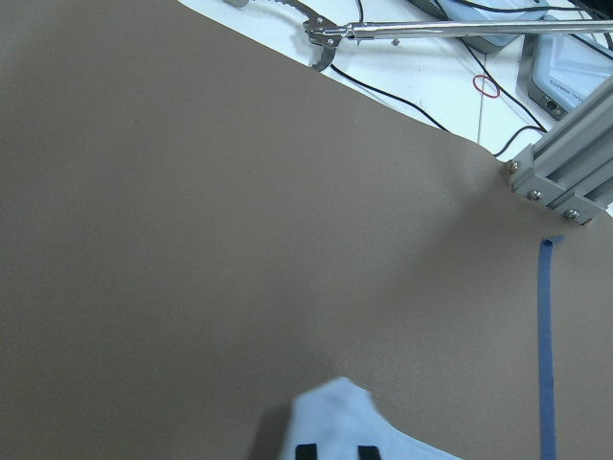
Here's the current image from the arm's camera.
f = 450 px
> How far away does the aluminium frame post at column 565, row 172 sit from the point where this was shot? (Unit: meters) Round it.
0.31 meters
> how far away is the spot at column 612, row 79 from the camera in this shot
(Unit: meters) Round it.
0.27 meters
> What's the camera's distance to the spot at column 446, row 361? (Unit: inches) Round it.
10 inches
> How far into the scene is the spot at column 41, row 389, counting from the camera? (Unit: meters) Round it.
0.18 meters
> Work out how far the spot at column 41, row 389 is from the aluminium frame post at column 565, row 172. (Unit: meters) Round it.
0.33 meters
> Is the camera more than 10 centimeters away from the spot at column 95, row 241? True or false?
true
